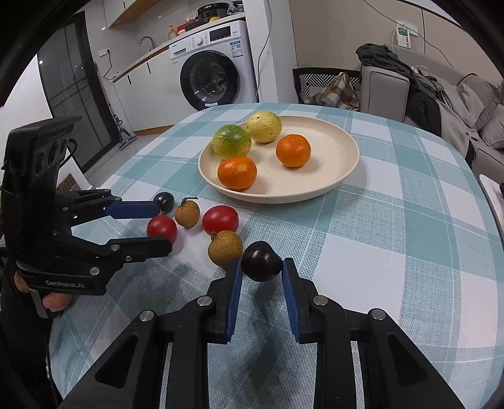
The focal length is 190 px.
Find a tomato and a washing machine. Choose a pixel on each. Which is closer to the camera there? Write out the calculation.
Tomato: at (221, 217), depth ≈ 15.5 cm
Washing machine: at (203, 57), depth ≈ 85.1 cm
Compare the depths: 15.5 < 85.1
Closer to the camera: tomato
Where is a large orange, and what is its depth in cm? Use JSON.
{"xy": [293, 148], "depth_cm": 19.6}
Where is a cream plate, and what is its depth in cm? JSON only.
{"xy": [335, 151], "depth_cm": 23.0}
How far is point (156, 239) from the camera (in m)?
0.137
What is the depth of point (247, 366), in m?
0.099
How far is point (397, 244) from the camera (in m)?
0.139
